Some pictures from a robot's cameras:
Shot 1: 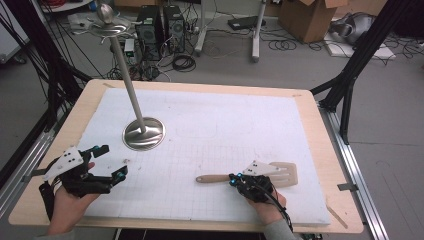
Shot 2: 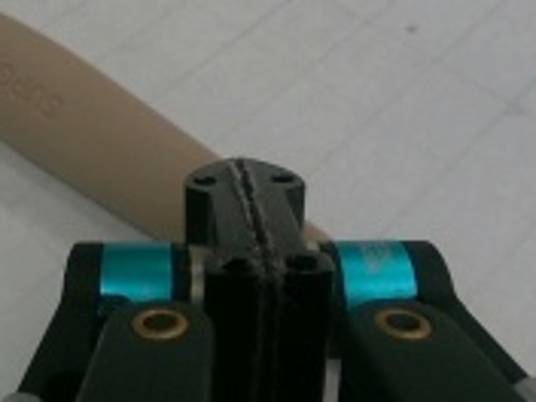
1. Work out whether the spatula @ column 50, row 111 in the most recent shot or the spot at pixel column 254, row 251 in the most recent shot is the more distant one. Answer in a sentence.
The spatula @ column 50, row 111 in the most recent shot sits farther back.
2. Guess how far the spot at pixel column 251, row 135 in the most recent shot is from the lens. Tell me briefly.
147 millimetres, roughly.
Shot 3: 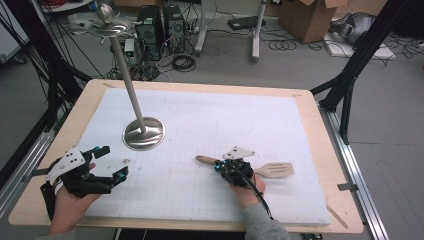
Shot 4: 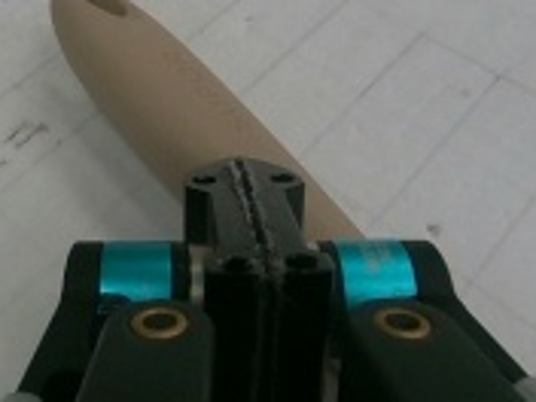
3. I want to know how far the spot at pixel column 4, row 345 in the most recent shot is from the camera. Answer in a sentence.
Its depth is about 109 millimetres.
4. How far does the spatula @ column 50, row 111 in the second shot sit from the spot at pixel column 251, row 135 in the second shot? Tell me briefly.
Just about 44 millimetres.
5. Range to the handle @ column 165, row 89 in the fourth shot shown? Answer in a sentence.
Its depth is about 109 millimetres.
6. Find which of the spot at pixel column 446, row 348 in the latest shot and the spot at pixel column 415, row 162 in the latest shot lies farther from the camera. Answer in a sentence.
It's the spot at pixel column 415, row 162 in the latest shot.
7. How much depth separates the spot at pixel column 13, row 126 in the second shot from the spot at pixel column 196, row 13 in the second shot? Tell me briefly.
Close to 33 millimetres.
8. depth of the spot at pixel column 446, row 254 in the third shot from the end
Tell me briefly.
Depth: 133 millimetres.
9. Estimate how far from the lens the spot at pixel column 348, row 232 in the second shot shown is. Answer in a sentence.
It's roughly 134 millimetres from the lens.
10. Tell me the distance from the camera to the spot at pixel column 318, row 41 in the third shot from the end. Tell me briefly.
Approximately 164 millimetres.
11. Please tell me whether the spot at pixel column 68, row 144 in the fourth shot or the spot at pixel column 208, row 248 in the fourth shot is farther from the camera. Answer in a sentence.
I'd go with the spot at pixel column 68, row 144 in the fourth shot.
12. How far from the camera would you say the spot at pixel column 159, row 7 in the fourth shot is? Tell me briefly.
Roughly 156 millimetres from the viewpoint.
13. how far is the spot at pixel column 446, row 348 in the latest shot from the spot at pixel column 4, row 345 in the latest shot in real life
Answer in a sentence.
That's roughly 76 millimetres.
